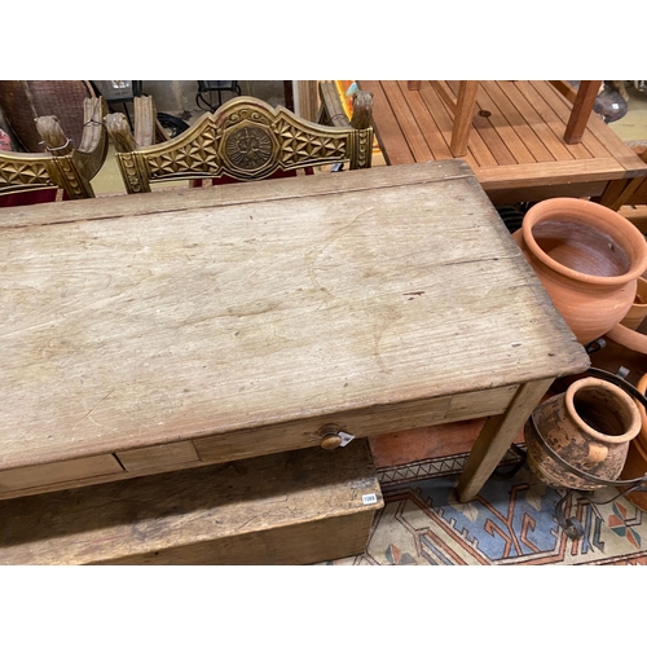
- What's the camera depth reading for the terracotta plant pot at pixel [582, 434]?
- 4.7 ft
- If I'm looking through this camera, how far away is the gilded carved chair at pixel [237, 144]?
- 4.7 ft
- Give me the direct distance from the terracotta plant pot at pixel [582, 434] to the sunburst carved medallion at pixel [249, 148].
- 3.3 ft
